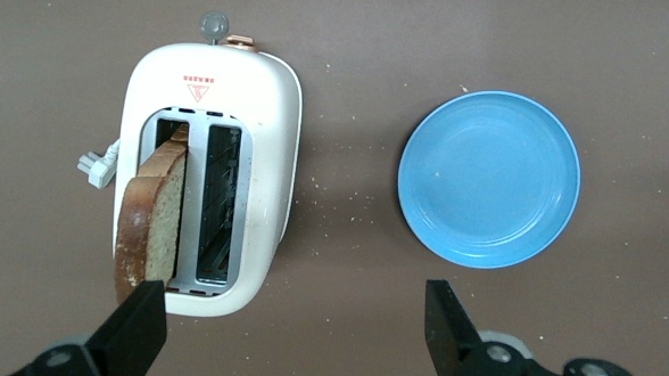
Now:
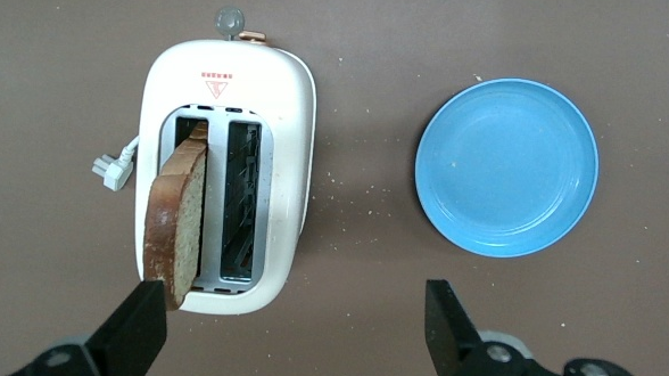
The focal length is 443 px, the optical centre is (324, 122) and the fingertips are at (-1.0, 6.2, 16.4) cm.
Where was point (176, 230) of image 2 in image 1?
[149, 232]
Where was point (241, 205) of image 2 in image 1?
[223, 207]
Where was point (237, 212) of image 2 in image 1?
[218, 214]
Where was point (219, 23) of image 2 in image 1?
[203, 27]
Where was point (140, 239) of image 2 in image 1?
[114, 240]
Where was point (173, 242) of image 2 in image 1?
[145, 244]
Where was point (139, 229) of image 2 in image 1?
[114, 229]
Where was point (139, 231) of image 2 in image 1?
[114, 232]
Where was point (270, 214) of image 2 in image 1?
[247, 218]
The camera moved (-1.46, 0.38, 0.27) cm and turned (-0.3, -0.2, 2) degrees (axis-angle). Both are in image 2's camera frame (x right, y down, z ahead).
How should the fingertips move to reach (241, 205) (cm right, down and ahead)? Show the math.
Match in image 1: (223, 207)
Lens distortion: small, but the shift is too small to rely on once the turn is undone
Depth by eye ≈ 37.9 cm
Right of the camera = (x - centre x) × depth / focal length = (241 - 324) × 37.9 / 443 = -7.1 cm
Down from the camera = (y - centre y) × depth / focal length = (205 - 122) × 37.9 / 443 = 7.1 cm
From the fingertips = (right, down, depth) - fingertips = (-7.1, 7.1, 37.9) - (-1.0, 6.2, 16.4) = (-6.1, 0.9, 21.5) cm
Would the fingertips close on that exact spot? no
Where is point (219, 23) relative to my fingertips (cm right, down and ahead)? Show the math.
Match in image 1: (203, 27)
Lens distortion: small
Corrected for the turn = (203, 27) rotated by (0.3, 0.2, -2) degrees = (201, 29)
Parallax in x = 201 - 219 = -18 px
Pixels from centre = 201 - 324 = -123 px
Depth = (focal length × move right - pixels from centre × move ahead) / parallax = (443 × (-1.46) - (-123) × 0.27) / (-18) = (-646.78 - (-33.21)) / (-18) = -613.57 / (-18) = 34.1 cm
Right of the camera = (x - centre x) × depth / focal length = (219 - 324) × 34.1 / 443 = -8.1 cm
Down from the camera = (y - centre y) × depth / focal length = (23 - 122) × 34.1 / 443 = -7.6 cm
From the fingertips = (right, down, depth) - fingertips = (-8.1, -7.6, 34.1) - (-1.0, 6.2, 16.4) = (-7.1, -13.8, 17.7) cm
Would the fingertips close on that exact spot? no
